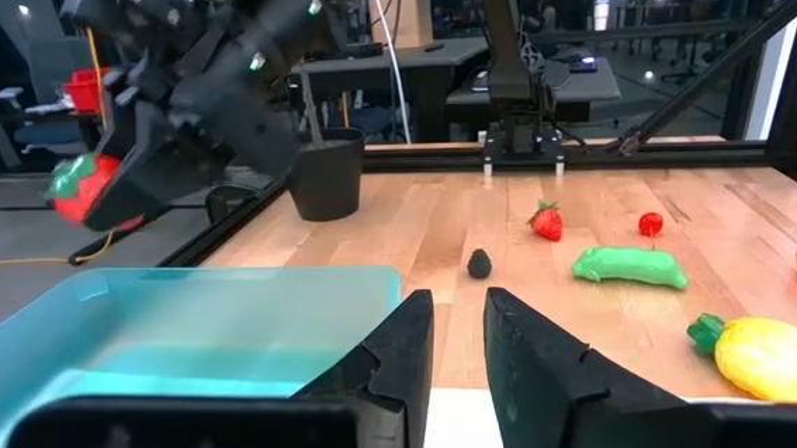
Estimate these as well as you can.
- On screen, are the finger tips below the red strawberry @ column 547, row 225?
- yes
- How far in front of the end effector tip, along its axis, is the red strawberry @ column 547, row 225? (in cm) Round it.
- 37 cm
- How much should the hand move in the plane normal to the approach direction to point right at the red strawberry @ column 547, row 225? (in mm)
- right: 128 mm, down: 108 mm
